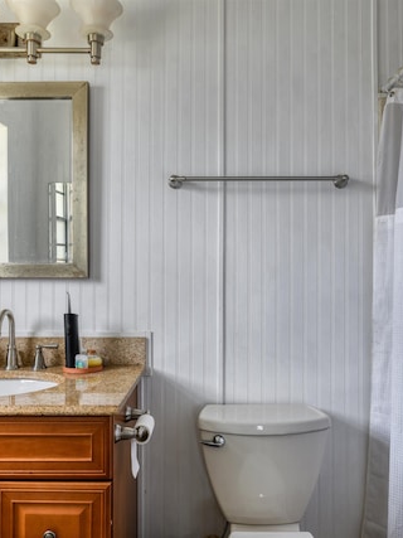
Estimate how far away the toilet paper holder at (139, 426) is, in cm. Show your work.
Endpoints: (114, 425), (154, 425)
True span ~ 10.3 cm
Span in pixels = 154 - 114 = 40 px
Focal length ~ 510 px
Depth = focal length * true span / span in pixels = 510 * 10.3 / 40 = 131.3 cm
